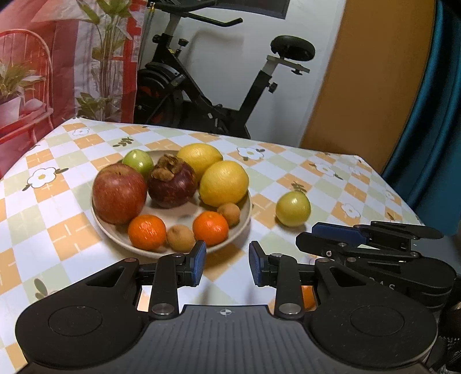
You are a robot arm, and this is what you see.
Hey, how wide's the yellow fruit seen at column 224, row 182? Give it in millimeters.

About 59 millimeters.

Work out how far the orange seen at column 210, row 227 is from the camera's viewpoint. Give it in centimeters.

About 20.7 centimeters.

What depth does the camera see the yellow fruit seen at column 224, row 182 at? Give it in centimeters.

About 24.3 centimeters.

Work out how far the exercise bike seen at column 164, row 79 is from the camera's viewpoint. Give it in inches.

About 38.3 inches.

